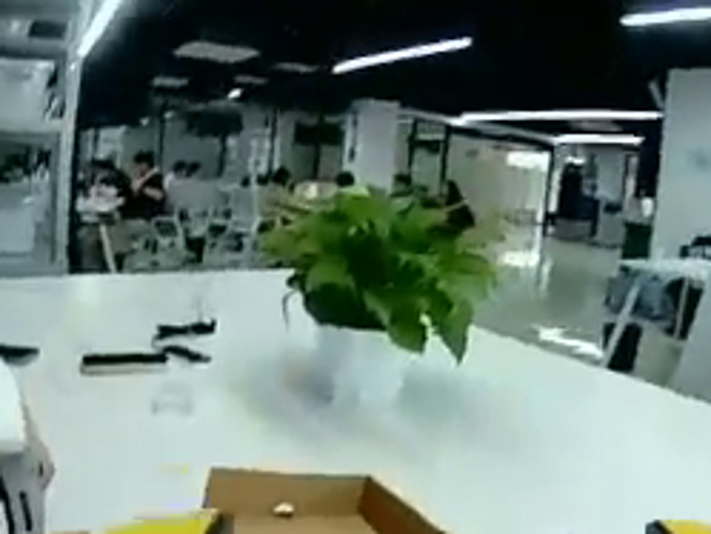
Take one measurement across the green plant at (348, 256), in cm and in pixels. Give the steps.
Physical size ≈ 33.9 cm
Edge pixels: (272, 233), (480, 296)
Apparent size = sqrt((480 - 272)^2 + (296 - 233)^2) = 217 px
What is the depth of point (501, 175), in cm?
533.3
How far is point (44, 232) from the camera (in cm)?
222.7
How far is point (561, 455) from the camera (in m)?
0.780
